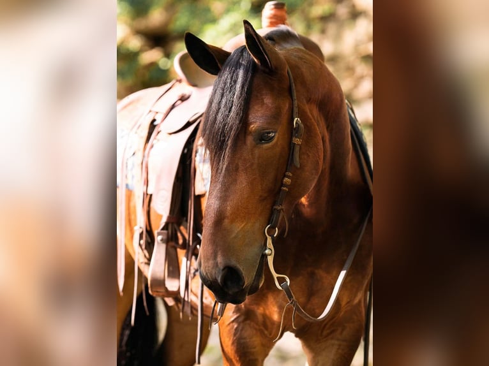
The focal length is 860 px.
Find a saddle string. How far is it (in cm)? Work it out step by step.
Pixel: (144, 191)
Endpoints: (131, 323), (173, 84)
Apparent span = √((173 − 131)² + (323 − 84)²) = 243 px
True span ≈ 71.7 cm
Depth = focal length × true span / apparent span = 860 × 71.7 / 243 = 253.8 cm
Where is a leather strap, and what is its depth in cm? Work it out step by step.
Pixel: (122, 184)
Endpoints: (119, 291), (170, 83)
Apparent span = √((170 − 119)² + (291 − 83)²) = 214 px
True span ≈ 65.3 cm
Depth = focal length × true span / apparent span = 860 × 65.3 / 214 = 262.4 cm
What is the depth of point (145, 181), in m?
2.465
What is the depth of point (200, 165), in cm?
229.0
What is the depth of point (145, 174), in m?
2.466
